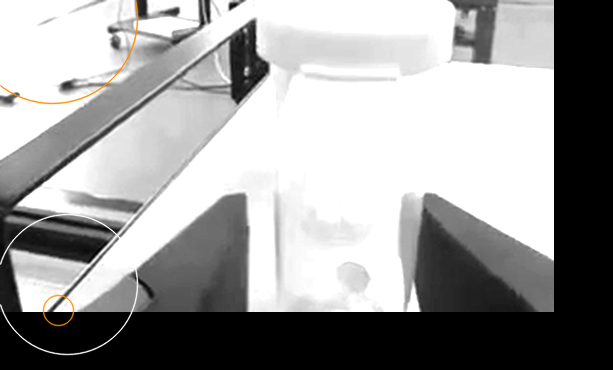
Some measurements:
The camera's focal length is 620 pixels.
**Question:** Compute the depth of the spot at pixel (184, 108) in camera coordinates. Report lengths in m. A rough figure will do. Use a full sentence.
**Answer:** The image puts the spot at pixel (184, 108) at a depth of 2.8 meters.

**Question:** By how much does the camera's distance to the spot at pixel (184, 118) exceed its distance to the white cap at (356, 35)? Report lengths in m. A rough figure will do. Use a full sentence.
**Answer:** Compared with the white cap at (356, 35), the spot at pixel (184, 118) is farther from the lens by 2.7 meters.

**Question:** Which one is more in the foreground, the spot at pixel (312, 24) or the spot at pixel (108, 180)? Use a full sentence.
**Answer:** Of the spot at pixel (312, 24) and the spot at pixel (108, 180), the shallower in depth is the spot at pixel (312, 24).

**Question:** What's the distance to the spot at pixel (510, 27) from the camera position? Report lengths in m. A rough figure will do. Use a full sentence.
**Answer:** The camera's distance to the spot at pixel (510, 27) comes out to 4.0 meters.

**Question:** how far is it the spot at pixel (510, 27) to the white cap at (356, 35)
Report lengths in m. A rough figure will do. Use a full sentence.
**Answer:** The straight-line distance between the spot at pixel (510, 27) and the white cap at (356, 35) is 4.3 meters.

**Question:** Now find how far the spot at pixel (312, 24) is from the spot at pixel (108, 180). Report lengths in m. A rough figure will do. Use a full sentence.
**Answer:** Going straight from the spot at pixel (108, 180) to the spot at pixel (312, 24) covers 2.3 meters.

